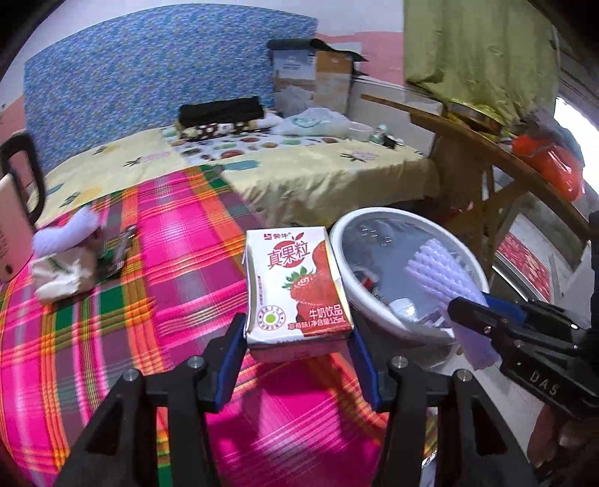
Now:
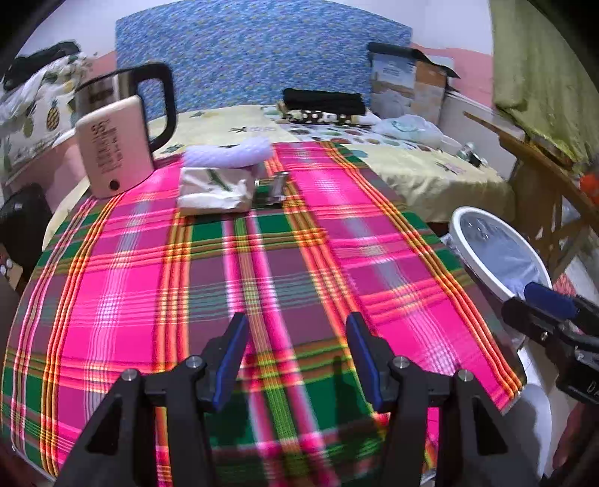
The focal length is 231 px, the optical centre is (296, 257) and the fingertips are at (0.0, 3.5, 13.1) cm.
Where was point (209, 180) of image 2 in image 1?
[52, 268]
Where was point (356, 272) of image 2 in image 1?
[177, 352]
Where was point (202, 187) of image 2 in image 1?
[49, 276]
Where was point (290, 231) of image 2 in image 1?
[123, 307]
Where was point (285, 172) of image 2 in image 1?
[133, 226]
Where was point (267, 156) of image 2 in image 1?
[89, 229]
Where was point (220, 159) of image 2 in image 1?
[55, 243]
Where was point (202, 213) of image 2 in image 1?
[59, 299]
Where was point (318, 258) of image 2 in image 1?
[141, 339]
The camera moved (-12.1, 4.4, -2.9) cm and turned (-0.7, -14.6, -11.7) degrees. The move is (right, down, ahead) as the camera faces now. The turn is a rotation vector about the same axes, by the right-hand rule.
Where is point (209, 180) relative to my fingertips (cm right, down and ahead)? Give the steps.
Same point in image 1: (52, 268)
Lens distortion: too large to triangulate
Depth by eye ≈ 22.9 cm
Right of the camera ≈ -9.5 cm
Down from the camera ≈ -8.4 cm
Offset = (right, down, depth) - fingertips = (-9.5, -8.4, 22.9) - (0.0, 3.5, 13.1) = (-9.5, -11.9, 9.8) cm
Would the fingertips close on that exact spot? no
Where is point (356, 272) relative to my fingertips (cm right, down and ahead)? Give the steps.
Same point in image 1: (177, 352)
Lens distortion: too large to triangulate
Depth by eye ≈ 20.5 cm
Right of the camera = (x - centre x) · depth / focal length = (356 - 296) · 20.5 / 231 = 5.3 cm
Down from the camera = (y - centre y) · depth / focal length = (272 - 257) · 20.5 / 231 = 1.3 cm
Offset = (right, down, depth) - fingertips = (5.3, 1.3, 20.5) - (0.0, 3.5, 13.1) = (5.3, -2.2, 7.4) cm
Would the fingertips close on that exact spot? no
